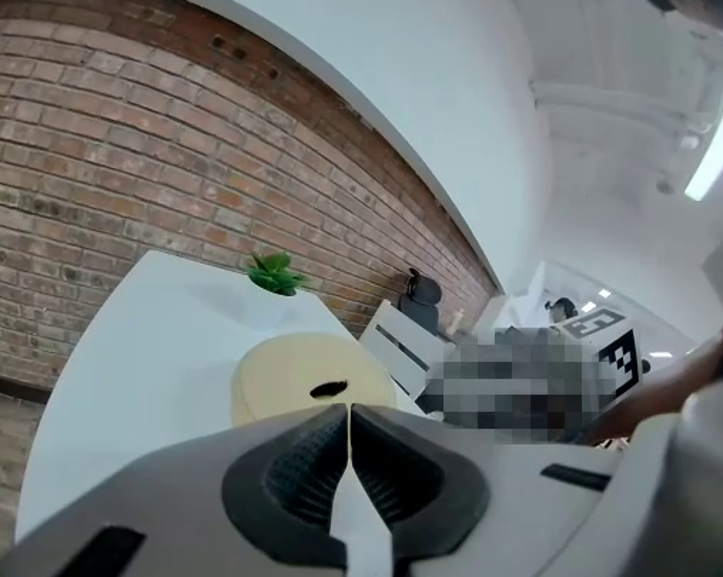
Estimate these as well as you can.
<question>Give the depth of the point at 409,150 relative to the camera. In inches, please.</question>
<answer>It's about 29.9 inches away.</answer>
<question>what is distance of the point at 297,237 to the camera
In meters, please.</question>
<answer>Close to 0.767 meters.</answer>
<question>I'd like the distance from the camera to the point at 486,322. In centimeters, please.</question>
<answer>Looks like 256.3 centimeters.</answer>
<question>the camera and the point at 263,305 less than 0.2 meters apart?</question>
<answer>no</answer>
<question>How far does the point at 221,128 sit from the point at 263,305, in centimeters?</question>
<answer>It comes to 54.3 centimeters.</answer>
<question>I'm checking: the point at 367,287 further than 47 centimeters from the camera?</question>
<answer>yes</answer>
